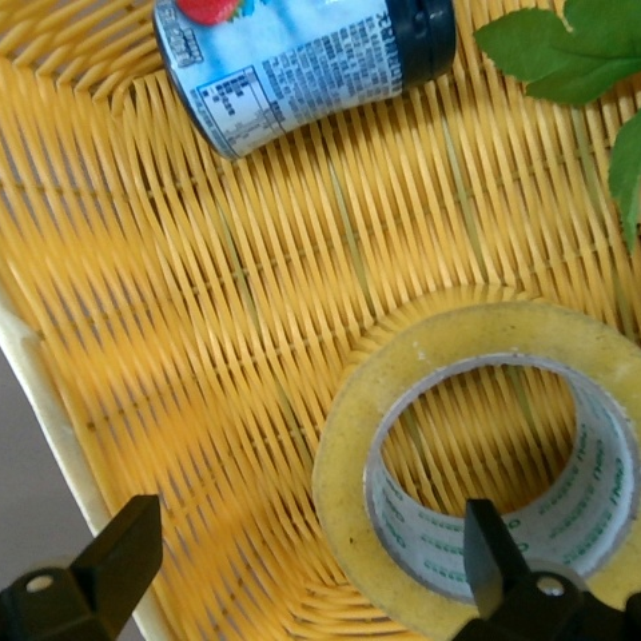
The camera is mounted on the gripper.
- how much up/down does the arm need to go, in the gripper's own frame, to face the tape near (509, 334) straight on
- 5.8 cm up
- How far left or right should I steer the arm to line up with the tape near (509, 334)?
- 5.4 cm to the right
